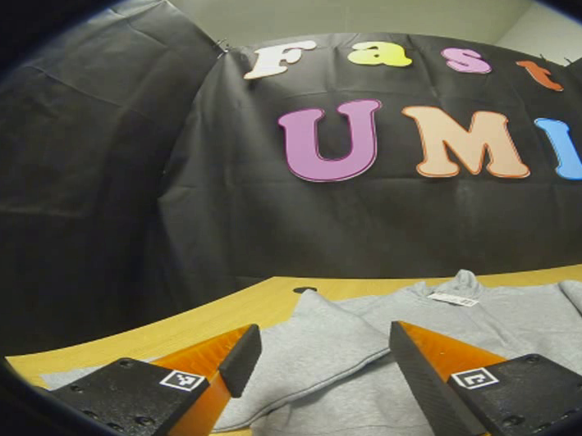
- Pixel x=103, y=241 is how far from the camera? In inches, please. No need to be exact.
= 23
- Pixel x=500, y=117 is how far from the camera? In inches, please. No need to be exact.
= 22
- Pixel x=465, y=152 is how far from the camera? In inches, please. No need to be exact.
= 23
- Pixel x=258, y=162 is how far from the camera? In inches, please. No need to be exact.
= 30
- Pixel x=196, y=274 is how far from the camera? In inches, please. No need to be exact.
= 31
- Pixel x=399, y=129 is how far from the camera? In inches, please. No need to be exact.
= 26
